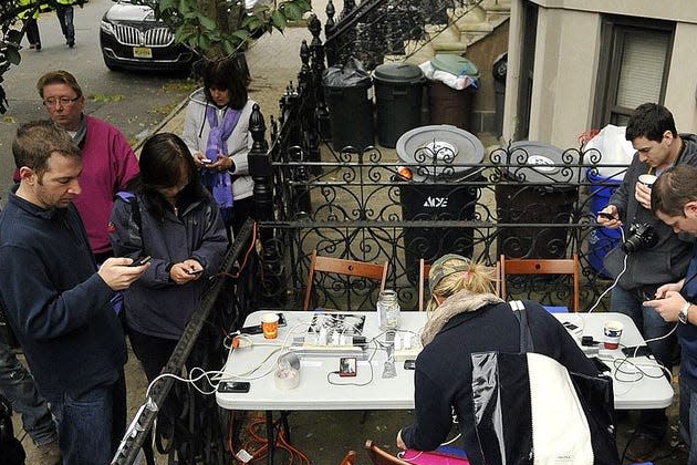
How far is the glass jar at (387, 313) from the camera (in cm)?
389.6
